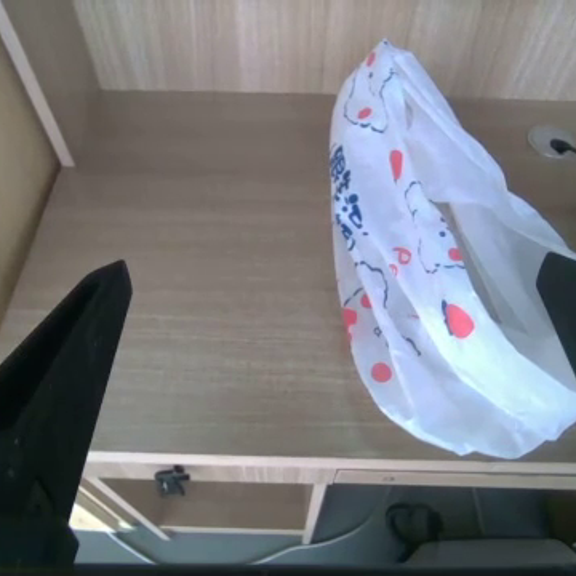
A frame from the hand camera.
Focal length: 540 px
1. the bag @ [463, 362], width
(in centimetres)
Around 21.0 cm.
